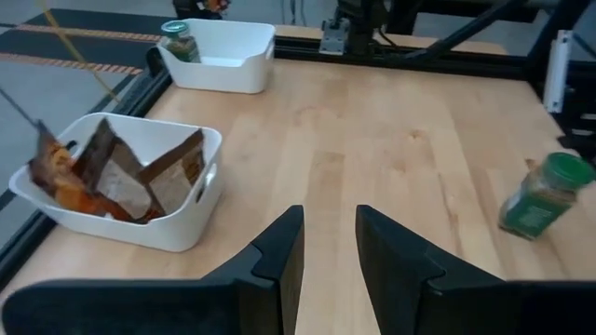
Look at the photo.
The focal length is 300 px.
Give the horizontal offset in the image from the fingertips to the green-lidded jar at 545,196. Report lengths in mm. To line the gripper up with the green-lidded jar at 545,196, it needs to move 254 mm to the right.
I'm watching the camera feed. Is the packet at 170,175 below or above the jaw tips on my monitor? In the image, the packet at 170,175 is above the jaw tips.
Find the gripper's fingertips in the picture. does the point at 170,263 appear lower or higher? In the picture, the point at 170,263 appears lower than the gripper's fingertips.
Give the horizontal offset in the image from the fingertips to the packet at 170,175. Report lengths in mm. To line the gripper up with the packet at 170,175, it needs to move 139 mm to the left.
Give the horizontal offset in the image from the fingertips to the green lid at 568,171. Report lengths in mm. To line the gripper up with the green lid at 568,171, it needs to move 264 mm to the right.
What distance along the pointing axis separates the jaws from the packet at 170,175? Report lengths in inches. Ignoring sideways offset, the packet at 170,175 is ahead of the fingertips along the tool axis by 7.1 in.
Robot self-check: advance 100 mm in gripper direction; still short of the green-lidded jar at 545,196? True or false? True.
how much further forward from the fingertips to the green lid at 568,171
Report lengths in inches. The forward offset of the green lid at 568,171 from the gripper's fingertips along the tool axis is 7.6 in.
